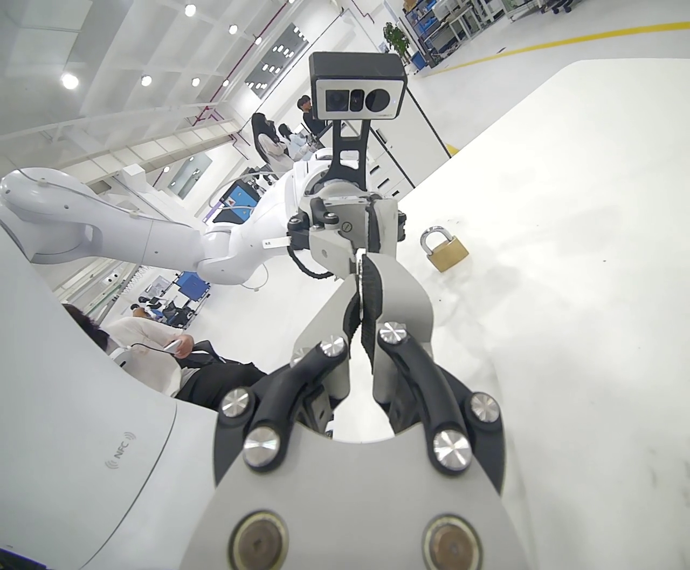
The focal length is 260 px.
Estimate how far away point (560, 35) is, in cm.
232.9
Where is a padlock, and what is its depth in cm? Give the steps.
Location: (446, 249)
Edges: (428, 258), (454, 235)
Size in pixels = sqrt((454 - 428)^2 + (258 - 235)^2) = 35 px
Actual size: about 4.3 cm
Distance = focal length * actual size / size in pixels = 260 * 4.3 / 35 = 31.9 cm
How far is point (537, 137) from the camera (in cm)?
38.2
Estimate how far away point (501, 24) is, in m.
4.336
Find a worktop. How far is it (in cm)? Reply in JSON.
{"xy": [565, 215], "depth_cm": 26.4}
